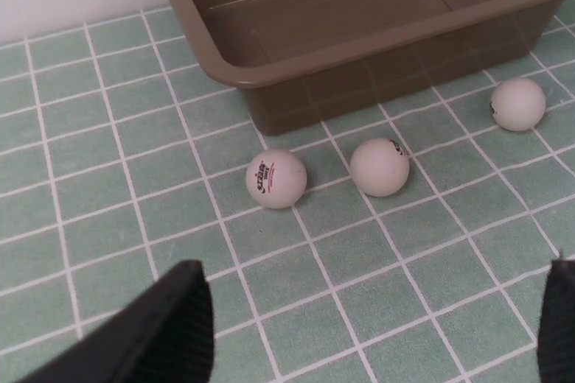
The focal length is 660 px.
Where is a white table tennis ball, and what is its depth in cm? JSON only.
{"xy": [377, 160], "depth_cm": 42.9}
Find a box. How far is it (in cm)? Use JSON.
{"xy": [328, 28], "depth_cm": 57.3}
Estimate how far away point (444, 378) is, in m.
0.370
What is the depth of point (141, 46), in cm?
55.3
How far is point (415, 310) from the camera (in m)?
0.397
